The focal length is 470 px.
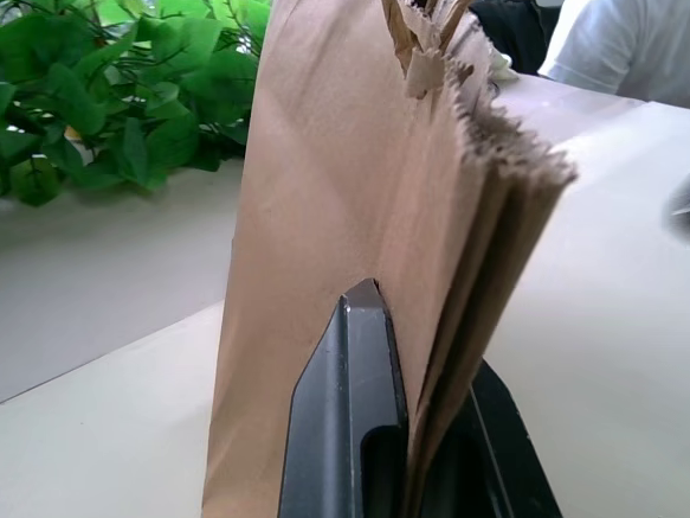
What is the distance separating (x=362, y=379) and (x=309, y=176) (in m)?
0.088

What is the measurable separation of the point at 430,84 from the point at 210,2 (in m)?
0.433

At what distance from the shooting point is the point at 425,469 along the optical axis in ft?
0.208

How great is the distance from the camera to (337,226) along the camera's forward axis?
0.120m

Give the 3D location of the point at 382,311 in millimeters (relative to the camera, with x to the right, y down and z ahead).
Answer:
(6, 9, 76)

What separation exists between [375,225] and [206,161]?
0.356 meters

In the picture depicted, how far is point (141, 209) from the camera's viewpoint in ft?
1.187

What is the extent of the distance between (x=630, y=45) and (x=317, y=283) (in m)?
0.899

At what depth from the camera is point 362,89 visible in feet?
0.408

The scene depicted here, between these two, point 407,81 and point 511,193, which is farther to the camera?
point 407,81

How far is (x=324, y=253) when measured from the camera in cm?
12.1

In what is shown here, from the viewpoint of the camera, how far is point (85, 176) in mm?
377

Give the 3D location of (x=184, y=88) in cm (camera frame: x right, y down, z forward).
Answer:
(-14.1, -14.9, 40.8)

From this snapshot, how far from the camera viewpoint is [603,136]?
0.558 m

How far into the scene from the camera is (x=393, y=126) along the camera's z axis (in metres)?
0.104

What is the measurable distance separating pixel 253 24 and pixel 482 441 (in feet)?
1.598

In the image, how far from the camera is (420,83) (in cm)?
8.5

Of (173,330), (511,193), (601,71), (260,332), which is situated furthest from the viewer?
(601,71)

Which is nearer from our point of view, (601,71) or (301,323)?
(301,323)

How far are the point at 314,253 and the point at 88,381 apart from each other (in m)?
0.160

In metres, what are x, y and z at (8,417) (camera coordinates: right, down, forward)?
(-0.150, 0.071, 0.203)

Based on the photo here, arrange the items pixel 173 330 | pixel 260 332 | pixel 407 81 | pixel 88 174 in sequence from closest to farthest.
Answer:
pixel 407 81 < pixel 260 332 < pixel 173 330 < pixel 88 174

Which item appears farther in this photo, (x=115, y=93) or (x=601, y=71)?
(x=601, y=71)
